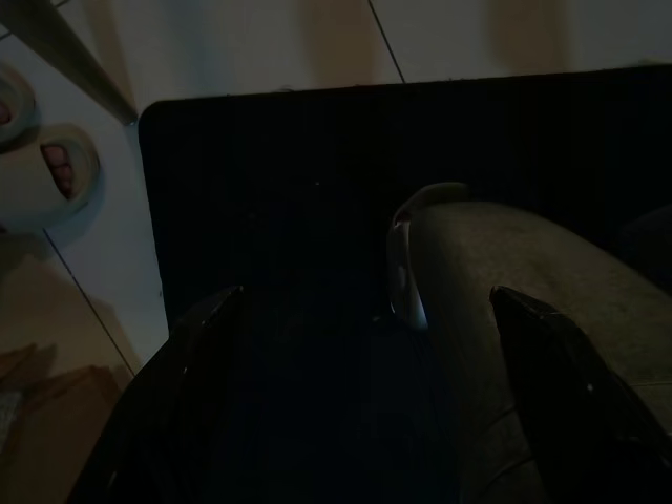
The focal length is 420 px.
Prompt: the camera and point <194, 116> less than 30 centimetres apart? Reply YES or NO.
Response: NO

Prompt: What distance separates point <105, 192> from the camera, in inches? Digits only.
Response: 23.6

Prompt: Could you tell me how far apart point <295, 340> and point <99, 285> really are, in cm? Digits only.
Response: 30.7

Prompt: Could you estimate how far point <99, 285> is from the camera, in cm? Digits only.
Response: 62.3

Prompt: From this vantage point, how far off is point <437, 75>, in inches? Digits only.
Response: 23.5

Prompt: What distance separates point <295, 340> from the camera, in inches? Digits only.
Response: 25.4

